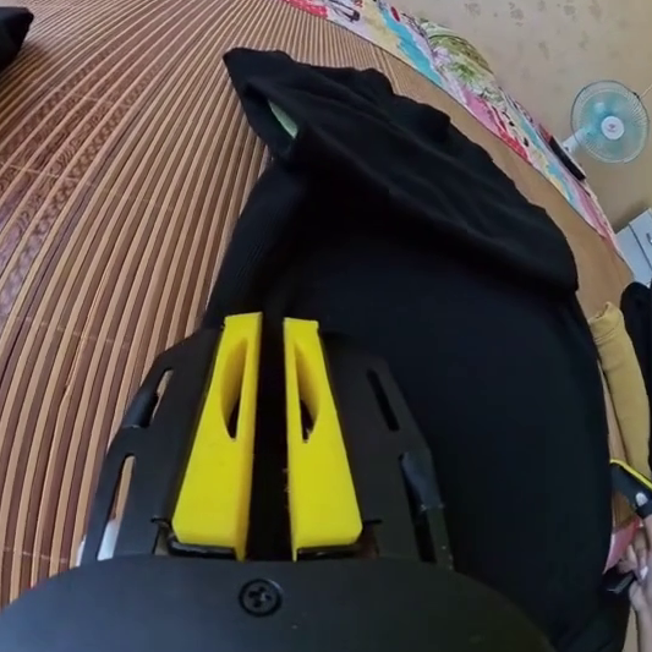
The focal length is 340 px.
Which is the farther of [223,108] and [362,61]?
[362,61]

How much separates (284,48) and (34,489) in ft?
1.98

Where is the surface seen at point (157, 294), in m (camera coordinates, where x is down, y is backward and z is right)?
(-0.020, -0.191, -0.101)

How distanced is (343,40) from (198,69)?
43.7 centimetres

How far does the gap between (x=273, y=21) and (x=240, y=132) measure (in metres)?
0.41

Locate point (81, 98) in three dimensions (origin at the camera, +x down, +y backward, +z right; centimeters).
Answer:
(-20.6, -21.7, -21.0)

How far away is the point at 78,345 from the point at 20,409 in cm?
4.7

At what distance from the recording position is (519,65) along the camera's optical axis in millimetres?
1320

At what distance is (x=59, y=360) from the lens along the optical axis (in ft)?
0.48

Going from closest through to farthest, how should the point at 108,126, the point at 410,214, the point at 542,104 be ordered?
the point at 108,126 → the point at 410,214 → the point at 542,104

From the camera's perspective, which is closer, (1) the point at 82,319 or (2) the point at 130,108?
(1) the point at 82,319

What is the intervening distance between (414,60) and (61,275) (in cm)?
101.5

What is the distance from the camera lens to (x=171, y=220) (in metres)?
0.22

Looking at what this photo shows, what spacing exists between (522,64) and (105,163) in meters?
2.02

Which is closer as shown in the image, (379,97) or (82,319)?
(82,319)

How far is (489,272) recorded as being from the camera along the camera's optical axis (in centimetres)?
36.3

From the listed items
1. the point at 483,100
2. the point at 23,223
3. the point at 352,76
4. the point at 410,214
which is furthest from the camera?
the point at 483,100

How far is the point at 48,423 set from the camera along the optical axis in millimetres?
131

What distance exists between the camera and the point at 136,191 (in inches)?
8.39

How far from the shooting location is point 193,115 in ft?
0.90

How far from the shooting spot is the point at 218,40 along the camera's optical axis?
359 mm

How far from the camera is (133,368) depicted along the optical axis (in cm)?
16.6

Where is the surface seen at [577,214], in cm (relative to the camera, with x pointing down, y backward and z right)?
(-38.5, -101.9, 90.1)
